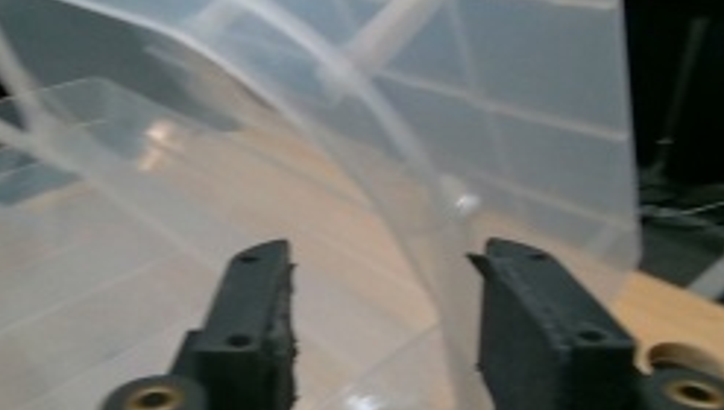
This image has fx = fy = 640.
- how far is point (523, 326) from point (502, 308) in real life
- 0.8 centimetres
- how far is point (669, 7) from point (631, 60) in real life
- 102.2 centimetres
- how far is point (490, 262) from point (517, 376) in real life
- 1.8 centimetres
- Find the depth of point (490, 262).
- 9.5 centimetres
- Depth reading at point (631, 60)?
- 205.1 centimetres
